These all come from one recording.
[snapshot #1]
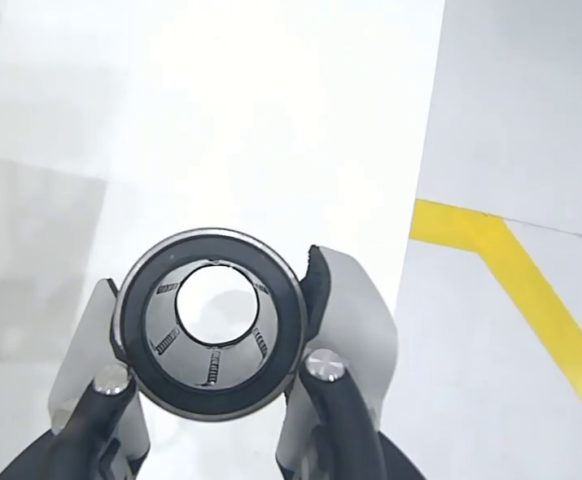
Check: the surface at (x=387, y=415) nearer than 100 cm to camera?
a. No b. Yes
b
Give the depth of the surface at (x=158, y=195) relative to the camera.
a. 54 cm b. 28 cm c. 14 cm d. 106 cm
b
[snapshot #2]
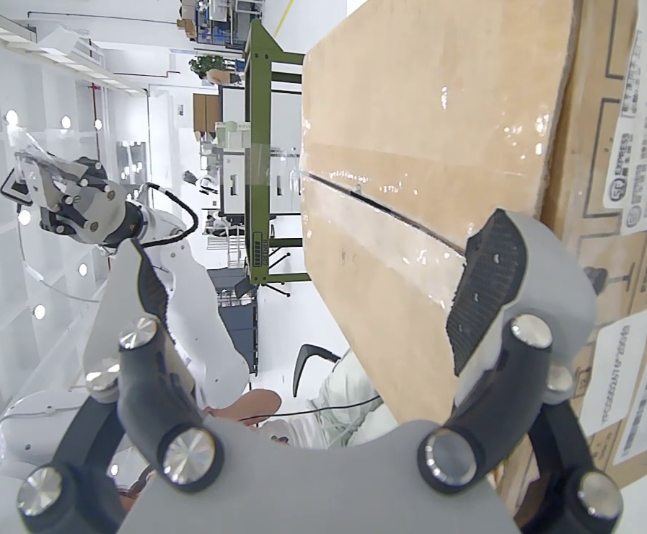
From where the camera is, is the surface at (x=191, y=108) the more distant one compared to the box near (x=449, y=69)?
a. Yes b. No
a
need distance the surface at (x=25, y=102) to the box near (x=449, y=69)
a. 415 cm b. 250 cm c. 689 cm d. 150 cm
c
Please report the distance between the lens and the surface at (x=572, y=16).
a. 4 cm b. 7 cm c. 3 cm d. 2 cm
b
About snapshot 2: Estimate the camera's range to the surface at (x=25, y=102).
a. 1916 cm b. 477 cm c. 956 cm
b
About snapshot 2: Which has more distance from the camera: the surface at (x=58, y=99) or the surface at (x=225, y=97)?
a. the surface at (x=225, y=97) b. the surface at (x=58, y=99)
b
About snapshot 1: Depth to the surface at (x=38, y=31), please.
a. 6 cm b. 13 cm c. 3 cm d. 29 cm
d
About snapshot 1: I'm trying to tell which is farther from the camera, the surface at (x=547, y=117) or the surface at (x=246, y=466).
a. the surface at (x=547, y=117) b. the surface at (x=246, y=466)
a
